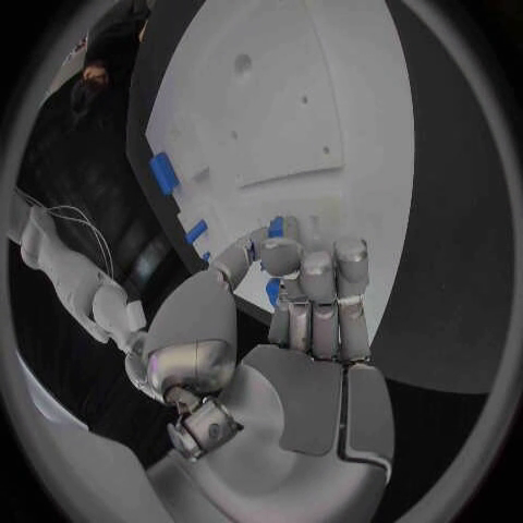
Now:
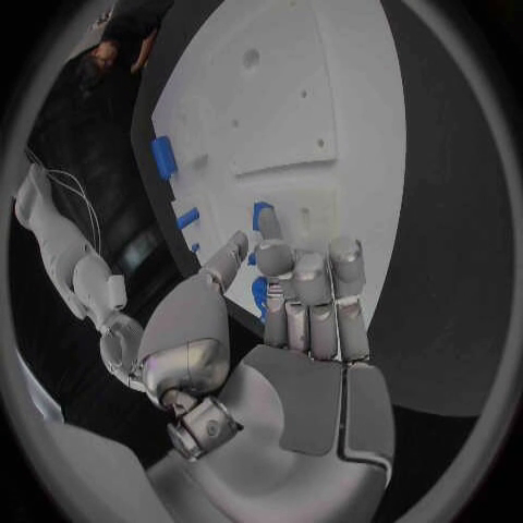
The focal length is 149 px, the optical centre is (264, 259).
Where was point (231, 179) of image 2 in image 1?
[236, 190]
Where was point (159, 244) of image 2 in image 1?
[168, 252]
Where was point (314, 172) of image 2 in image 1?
[321, 180]
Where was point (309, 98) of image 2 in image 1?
[311, 103]
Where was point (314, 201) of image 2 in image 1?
[322, 208]
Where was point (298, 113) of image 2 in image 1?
[299, 121]
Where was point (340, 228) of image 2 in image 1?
[350, 231]
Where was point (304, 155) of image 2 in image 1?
[310, 164]
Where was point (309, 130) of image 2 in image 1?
[314, 138]
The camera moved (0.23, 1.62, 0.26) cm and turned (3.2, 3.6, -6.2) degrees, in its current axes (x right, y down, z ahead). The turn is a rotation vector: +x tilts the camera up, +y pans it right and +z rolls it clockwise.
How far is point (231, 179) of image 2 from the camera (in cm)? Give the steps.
Same point in image 1: (236, 190)
Lens distortion: too large to triangulate
Depth ≈ 16.1 cm
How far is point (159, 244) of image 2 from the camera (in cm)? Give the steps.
Same point in image 1: (168, 252)
Lens distortion: too large to triangulate
Depth ≈ 63.3 cm
